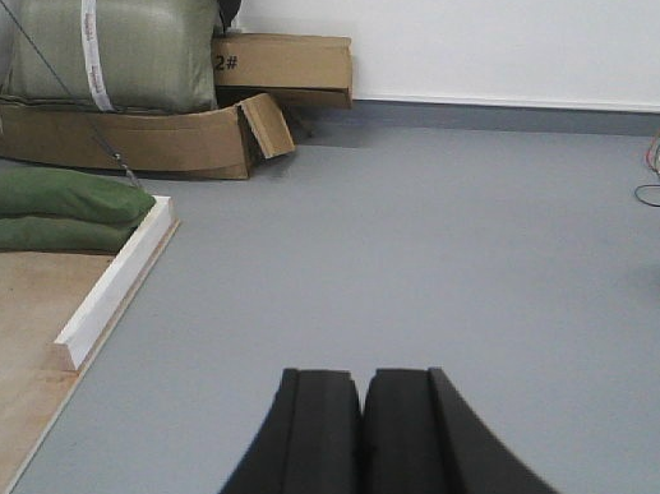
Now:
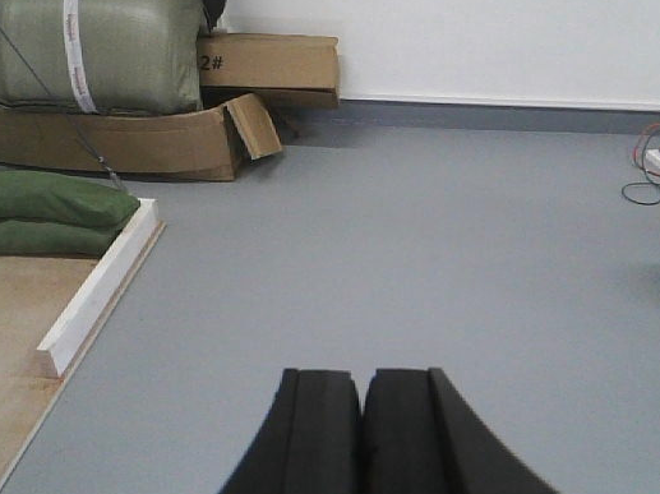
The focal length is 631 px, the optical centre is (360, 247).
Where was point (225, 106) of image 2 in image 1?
[239, 106]
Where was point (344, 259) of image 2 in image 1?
[356, 258]
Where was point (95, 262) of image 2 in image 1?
[111, 258]
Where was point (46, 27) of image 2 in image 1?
[65, 26]
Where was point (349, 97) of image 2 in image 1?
[361, 97]
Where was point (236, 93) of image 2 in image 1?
[250, 93]
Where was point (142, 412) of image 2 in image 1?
[156, 406]
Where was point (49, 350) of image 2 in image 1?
[66, 343]
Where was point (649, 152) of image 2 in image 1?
out of view
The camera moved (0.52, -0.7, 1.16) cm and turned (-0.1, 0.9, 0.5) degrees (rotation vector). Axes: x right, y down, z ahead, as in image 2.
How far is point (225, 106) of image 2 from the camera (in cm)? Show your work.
Match in image 1: (239, 106)
Lens distortion: small
Corrected for the turn = (239, 106) rotated by (0.1, -0.9, -0.5) degrees = (227, 106)
Shift in x = 227 - 225 = 2 px, too small to triangulate
Depth by eye ~ 205.8 cm
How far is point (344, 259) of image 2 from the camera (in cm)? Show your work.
Match in image 1: (356, 258)
Lens distortion: small
Corrected for the turn = (356, 258) rotated by (0.1, -0.9, -0.5) degrees = (346, 257)
Shift in x = 346 - 344 = 2 px, too small to triangulate
Depth by eye ~ 177.7 cm
